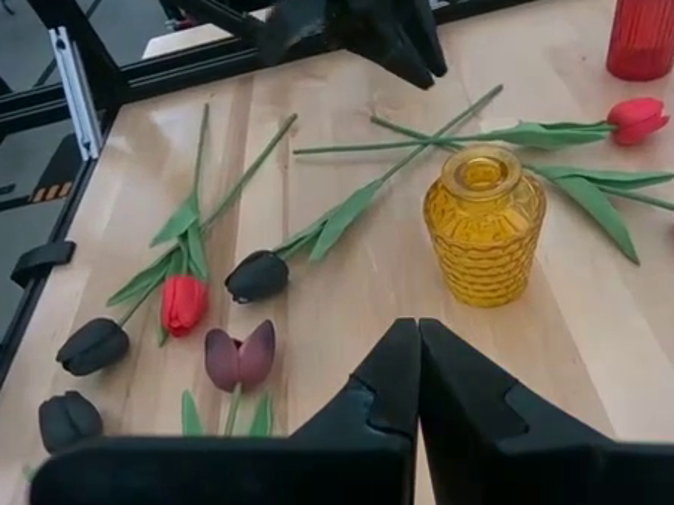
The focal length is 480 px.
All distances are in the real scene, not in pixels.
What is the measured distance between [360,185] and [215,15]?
30.4cm

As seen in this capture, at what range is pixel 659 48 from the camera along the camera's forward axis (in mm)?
399

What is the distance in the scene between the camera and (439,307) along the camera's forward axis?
32.9 centimetres

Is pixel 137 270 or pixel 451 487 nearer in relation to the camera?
pixel 451 487

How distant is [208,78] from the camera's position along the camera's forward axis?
62.1 cm

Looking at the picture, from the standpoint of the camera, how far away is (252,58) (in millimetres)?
606

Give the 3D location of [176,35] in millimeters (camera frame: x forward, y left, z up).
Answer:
(738, 238, 326)

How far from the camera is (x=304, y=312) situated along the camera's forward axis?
1.173ft

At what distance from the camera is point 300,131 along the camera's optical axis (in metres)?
0.505

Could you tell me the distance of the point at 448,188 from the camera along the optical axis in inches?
10.49

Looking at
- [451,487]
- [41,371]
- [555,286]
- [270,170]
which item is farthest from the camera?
[270,170]

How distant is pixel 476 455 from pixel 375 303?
282 mm

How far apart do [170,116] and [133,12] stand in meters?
3.134

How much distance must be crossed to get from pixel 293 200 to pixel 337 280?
0.107 meters

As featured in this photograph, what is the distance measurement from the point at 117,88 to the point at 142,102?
33 mm

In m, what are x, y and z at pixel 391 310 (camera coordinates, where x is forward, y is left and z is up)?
(0.339, -0.039, -0.041)

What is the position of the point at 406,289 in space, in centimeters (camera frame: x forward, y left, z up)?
(34.7, -5.1, -2.7)

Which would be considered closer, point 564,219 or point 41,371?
point 564,219

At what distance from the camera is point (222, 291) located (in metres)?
0.391

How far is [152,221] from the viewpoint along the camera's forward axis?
0.472m

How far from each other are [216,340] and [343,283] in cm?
9.9

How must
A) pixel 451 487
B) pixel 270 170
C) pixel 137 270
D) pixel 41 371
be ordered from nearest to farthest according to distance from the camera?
pixel 451 487
pixel 41 371
pixel 137 270
pixel 270 170

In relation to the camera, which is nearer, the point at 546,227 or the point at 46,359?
the point at 546,227
